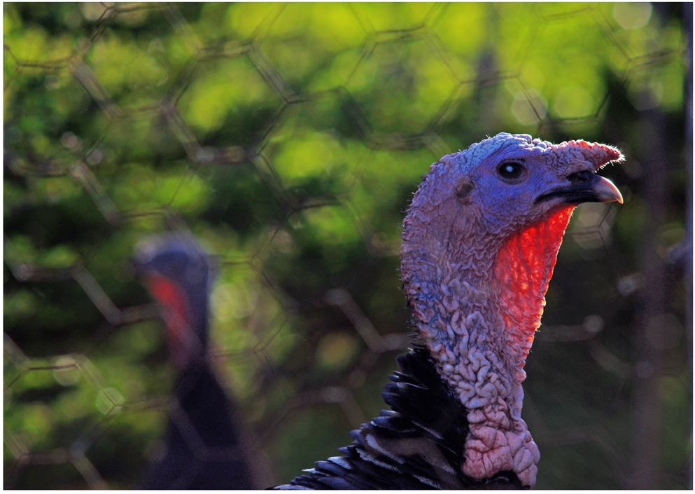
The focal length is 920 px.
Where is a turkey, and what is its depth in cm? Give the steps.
Location: (471, 318)
Opposite edges: (409, 486), (535, 139)
Apparent size = √((535 − 409)² + (486 − 139)²) = 369 px
Actual size ≈ 20.0 cm
Depth = focal length × actual size / apparent size = 920 × 20.0 / 369 = 49.9 cm
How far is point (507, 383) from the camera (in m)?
0.490
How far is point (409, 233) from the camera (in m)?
0.509
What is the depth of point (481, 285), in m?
0.503
